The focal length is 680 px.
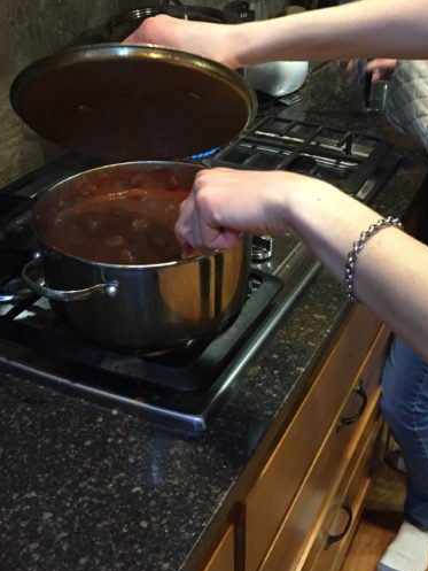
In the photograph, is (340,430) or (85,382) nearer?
(85,382)

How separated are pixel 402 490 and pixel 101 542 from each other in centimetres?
131

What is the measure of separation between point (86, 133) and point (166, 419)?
398mm

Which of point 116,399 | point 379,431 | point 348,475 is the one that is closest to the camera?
point 116,399

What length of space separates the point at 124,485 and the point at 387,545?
1162 mm

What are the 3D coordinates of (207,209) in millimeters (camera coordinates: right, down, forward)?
(-7, -77, 693)

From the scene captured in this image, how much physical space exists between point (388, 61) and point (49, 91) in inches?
30.4

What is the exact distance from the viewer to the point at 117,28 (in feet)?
3.83

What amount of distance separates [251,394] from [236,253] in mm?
156

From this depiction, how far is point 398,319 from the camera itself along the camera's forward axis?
58 cm

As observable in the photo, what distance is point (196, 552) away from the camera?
60cm

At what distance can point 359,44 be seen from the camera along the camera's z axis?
2.96 ft

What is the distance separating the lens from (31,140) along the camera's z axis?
1.16 metres

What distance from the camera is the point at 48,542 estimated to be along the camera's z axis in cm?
60

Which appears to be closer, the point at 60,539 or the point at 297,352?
the point at 60,539

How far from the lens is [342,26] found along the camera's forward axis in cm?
89

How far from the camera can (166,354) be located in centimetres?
81

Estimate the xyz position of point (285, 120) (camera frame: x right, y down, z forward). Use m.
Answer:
(0.15, -0.35, 1.42)

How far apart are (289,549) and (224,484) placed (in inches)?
16.5

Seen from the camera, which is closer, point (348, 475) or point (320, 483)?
point (320, 483)

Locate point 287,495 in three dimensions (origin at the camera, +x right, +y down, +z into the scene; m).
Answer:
(0.10, 0.27, 0.90)

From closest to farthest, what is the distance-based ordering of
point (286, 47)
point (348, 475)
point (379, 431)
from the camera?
point (286, 47)
point (348, 475)
point (379, 431)

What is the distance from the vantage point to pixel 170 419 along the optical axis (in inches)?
27.8
